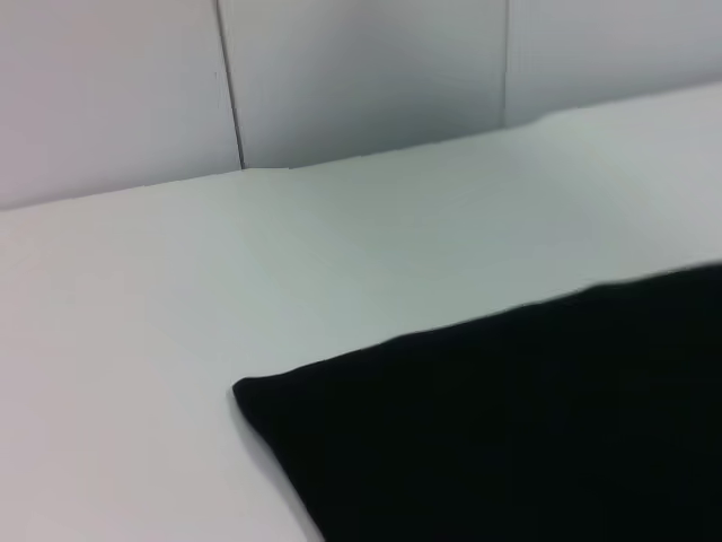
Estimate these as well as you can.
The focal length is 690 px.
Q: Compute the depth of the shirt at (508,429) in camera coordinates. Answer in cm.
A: roughly 39.7 cm
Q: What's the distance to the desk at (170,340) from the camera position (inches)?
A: roughly 19.6 in
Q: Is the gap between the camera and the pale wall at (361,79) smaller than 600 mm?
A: nope
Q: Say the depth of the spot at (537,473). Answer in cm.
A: roughly 36.8 cm
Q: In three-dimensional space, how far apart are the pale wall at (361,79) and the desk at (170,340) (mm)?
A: roughly 441 mm
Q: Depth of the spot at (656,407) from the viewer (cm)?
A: roughly 40.7 cm
